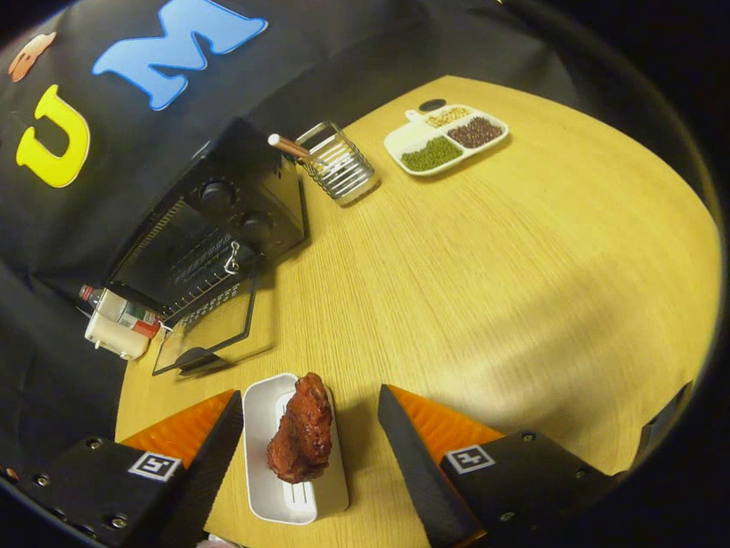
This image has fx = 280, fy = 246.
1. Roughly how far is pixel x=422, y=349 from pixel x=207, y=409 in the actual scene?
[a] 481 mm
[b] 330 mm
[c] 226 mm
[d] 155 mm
[d] 155 mm
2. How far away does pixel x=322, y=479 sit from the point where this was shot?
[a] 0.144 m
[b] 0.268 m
[a] 0.144 m
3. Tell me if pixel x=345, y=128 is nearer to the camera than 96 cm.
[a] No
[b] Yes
[b] Yes
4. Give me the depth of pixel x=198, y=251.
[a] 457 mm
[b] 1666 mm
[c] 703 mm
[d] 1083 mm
[a] 457 mm
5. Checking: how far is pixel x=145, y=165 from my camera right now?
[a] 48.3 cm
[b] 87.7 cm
[a] 48.3 cm
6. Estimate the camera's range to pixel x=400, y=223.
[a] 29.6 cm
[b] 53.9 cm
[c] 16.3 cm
[a] 29.6 cm
